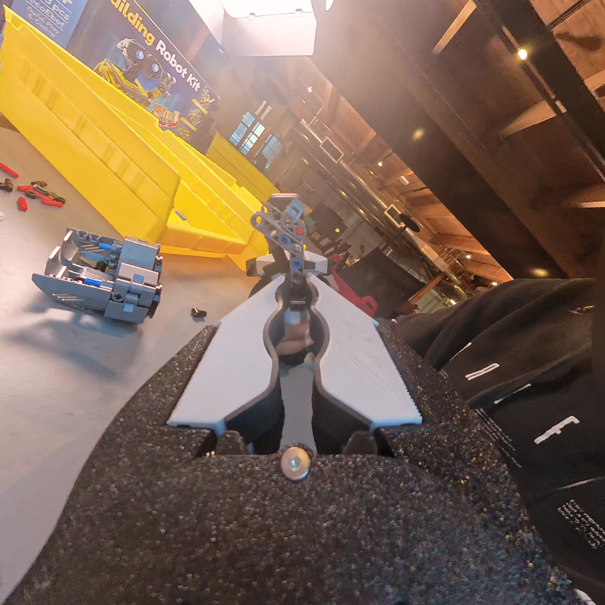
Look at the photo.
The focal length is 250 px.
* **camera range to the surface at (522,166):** 10.8 feet
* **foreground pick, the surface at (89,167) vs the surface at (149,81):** the surface at (89,167)
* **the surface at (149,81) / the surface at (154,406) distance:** 2.2 feet
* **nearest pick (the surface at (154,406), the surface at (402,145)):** the surface at (154,406)
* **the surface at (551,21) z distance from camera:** 6.9 feet
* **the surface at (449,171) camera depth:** 11.9 feet
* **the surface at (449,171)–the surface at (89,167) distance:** 14.5 feet
